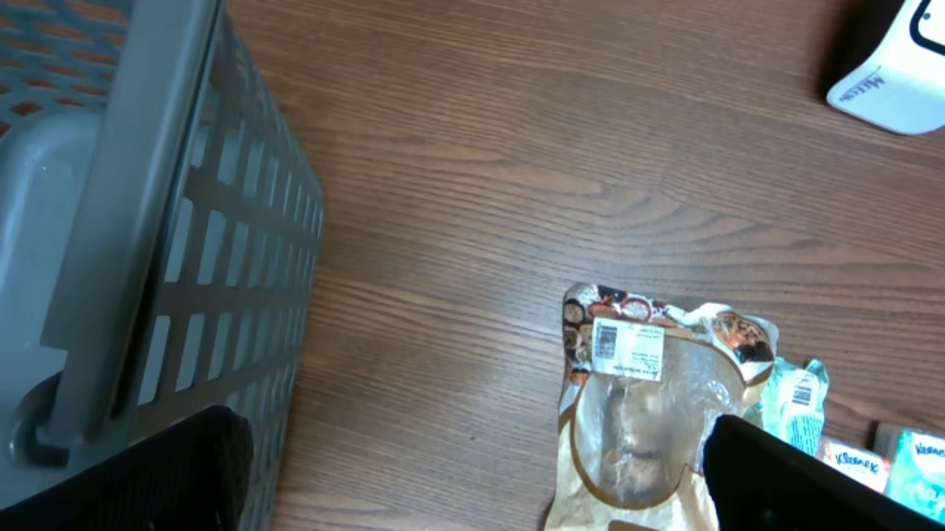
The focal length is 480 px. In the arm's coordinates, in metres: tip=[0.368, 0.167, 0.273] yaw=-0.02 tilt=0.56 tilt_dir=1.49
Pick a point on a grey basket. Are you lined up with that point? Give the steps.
Grey basket: at (163, 192)
Going straight down, the gripper lands at: (459, 347)
Error right in the picture ~ -0.066 m
Error up in the picture ~ 0.050 m
Picture right, in the arm's axes = (cos(yaw), sin(yaw)) = (cos(-0.02), sin(-0.02)) = (1.000, -0.020)
Picture up, in the arm's axes = (-sin(yaw), cos(yaw)) = (0.020, 1.000)
Move = error right * picture right + error up * picture up = -0.066 * (1.000, -0.020) + 0.050 * (0.020, 1.000) = (-0.065, 0.051) m
Target = tip + move = (0.368, 0.167) + (-0.065, 0.051) = (0.303, 0.218) m
Length of the move = sqrt((-0.065)**2 + 0.051**2) = 0.083 m
Lined up (within 0.02 m)? 0.083 >= 0.02, so no
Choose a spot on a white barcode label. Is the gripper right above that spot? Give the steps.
White barcode label: at (628, 341)
Going straight down, the gripper lands at: (459, 347)
Error right in the picture ~ 0.120 m
Error up in the picture ~ 0.007 m
Picture right, in the arm's axes = (cos(yaw), sin(yaw)) = (cos(-0.02), sin(-0.02)) = (1.000, -0.020)
Picture up, in the arm's axes = (-sin(yaw), cos(yaw)) = (0.020, 1.000)
Move = error right * picture right + error up * picture up = 0.120 * (1.000, -0.020) + 0.007 * (0.020, 1.000) = (0.120, 0.005) m
Target = tip + move = (0.368, 0.167) + (0.120, 0.005) = (0.488, 0.172) m
Length of the move = sqrt(0.120**2 + 0.005**2) = 0.120 m
Lined up (within 0.02 m)? 0.120 >= 0.02, so no
